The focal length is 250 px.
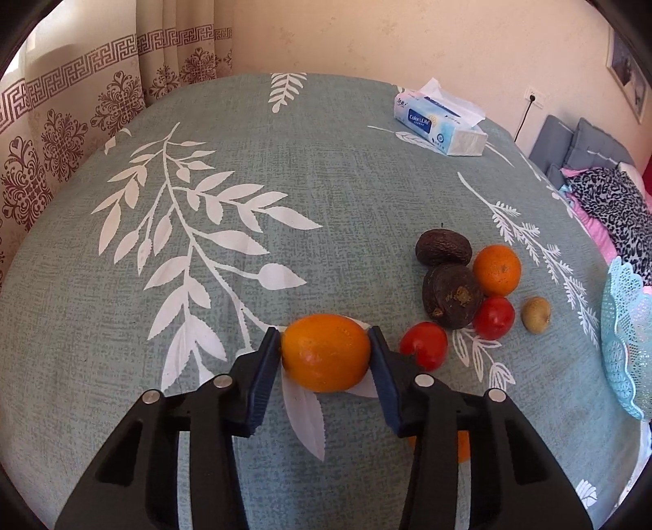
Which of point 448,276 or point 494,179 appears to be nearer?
point 448,276

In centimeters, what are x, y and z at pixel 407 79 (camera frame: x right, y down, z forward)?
(37.3, -83.6, 82.8)

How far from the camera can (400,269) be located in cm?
16.6

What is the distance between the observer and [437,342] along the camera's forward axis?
0.376 ft

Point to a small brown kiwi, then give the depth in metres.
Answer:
[536, 314], 0.134 metres

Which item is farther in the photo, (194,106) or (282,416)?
(194,106)

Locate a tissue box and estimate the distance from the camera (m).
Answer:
(440, 122), 0.260 m

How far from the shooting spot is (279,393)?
11.2 centimetres

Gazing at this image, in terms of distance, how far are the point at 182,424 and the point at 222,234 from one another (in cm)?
13.1

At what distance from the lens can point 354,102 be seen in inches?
13.38

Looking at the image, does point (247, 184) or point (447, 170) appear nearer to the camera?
point (247, 184)

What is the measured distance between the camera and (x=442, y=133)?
0.27 meters

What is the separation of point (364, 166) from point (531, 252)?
201mm

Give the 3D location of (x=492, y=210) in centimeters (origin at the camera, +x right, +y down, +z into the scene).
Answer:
(18.5, -6.4, 22.4)

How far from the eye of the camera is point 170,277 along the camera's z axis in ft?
0.46

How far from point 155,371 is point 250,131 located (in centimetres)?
26.2

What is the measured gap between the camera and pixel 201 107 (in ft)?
0.98

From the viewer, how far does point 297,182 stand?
8.07 inches

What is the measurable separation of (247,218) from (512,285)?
19.9 centimetres

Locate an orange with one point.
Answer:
[326,352]
